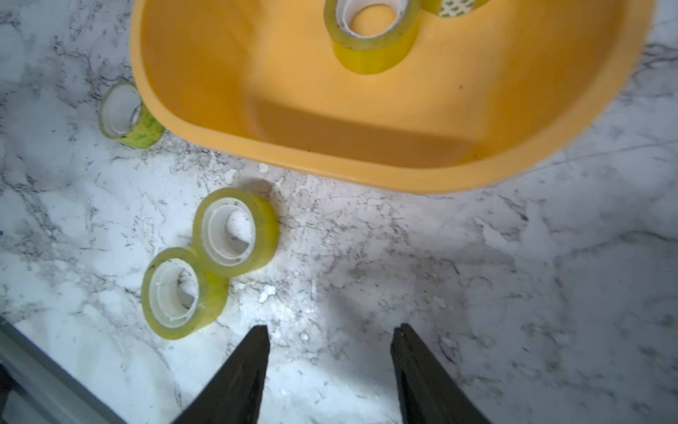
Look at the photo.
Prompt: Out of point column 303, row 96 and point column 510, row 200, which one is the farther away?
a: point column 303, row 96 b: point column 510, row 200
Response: a: point column 303, row 96

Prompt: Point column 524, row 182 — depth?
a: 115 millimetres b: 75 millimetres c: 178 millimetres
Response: a: 115 millimetres

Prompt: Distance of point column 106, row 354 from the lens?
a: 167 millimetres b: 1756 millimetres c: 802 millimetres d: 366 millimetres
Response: a: 167 millimetres

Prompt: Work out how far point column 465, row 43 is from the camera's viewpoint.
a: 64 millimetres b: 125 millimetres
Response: b: 125 millimetres

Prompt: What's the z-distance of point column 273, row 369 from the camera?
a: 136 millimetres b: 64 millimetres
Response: a: 136 millimetres

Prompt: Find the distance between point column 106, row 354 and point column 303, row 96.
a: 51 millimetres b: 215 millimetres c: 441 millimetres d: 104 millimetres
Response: b: 215 millimetres

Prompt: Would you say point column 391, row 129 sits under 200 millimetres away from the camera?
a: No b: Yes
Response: b: Yes

